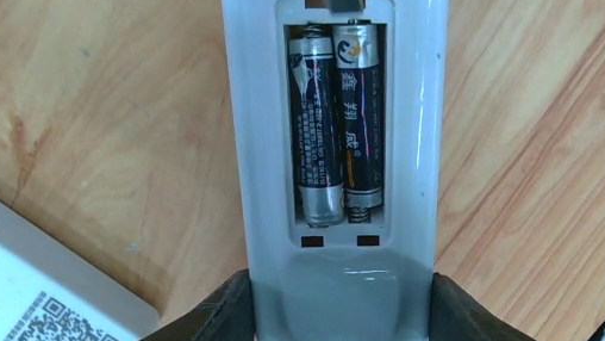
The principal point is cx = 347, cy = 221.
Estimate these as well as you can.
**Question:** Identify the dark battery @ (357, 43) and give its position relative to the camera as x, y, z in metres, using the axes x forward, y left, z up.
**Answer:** (0.111, -0.002, 0.039)

